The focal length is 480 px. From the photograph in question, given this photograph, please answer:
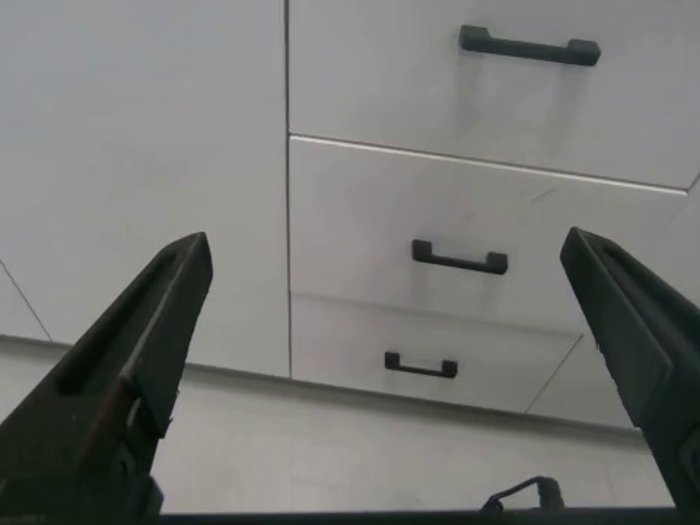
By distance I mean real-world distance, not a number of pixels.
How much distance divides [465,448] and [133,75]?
73.1cm

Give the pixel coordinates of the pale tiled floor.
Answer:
(298, 452)

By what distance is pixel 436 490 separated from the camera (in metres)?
0.756

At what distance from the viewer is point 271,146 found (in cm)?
45.7

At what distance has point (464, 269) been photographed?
52.1 cm

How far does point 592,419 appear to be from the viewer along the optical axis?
760mm

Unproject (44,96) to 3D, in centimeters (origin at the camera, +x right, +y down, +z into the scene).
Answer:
(-28.6, -15.5, 44.4)

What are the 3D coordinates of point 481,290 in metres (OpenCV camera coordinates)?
(0.157, 0.034, 0.567)

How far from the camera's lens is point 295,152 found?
459mm

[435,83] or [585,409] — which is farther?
[585,409]

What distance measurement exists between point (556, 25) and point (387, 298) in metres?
0.342

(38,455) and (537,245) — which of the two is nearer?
(38,455)

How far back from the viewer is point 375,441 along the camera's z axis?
797 mm

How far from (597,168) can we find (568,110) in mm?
71

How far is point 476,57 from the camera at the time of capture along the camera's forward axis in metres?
0.378

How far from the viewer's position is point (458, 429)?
0.824m

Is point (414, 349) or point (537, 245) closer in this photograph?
point (537, 245)

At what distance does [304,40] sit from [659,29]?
0.887 feet
